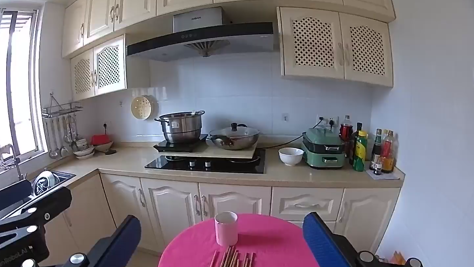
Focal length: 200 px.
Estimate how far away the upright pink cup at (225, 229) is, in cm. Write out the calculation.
True size ≈ 7.7 cm
Endpoints: (215, 229), (237, 229)
Size in the image = 237 − 215 = 22 px
Depth = focal length × true size / size in the image = 200 × 7.7 / 22 = 70.0 cm
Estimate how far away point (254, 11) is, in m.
1.008
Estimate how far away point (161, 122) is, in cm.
128.2
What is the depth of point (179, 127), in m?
1.269
